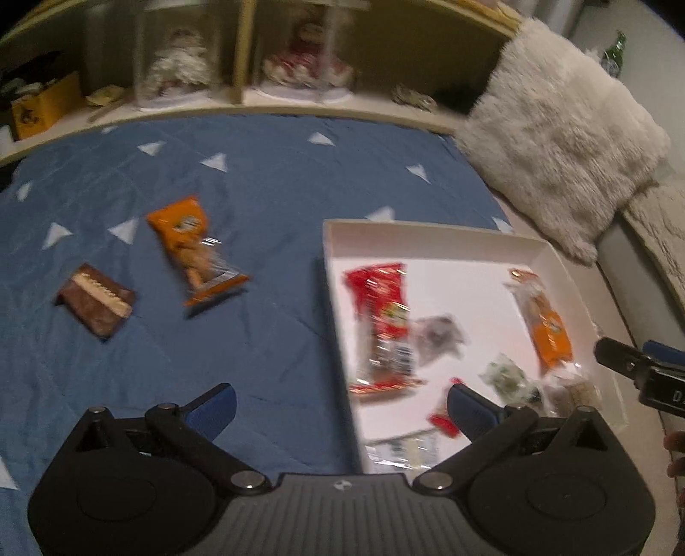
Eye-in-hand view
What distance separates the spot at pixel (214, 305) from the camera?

0.279 m.

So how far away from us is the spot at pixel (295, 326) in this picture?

0.294 m.

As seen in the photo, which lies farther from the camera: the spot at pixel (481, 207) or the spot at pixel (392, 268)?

The spot at pixel (481, 207).

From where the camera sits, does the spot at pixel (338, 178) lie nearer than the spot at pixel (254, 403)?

No.

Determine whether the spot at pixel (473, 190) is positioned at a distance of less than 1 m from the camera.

Yes.

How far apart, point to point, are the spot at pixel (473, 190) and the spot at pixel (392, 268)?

0.270 m.

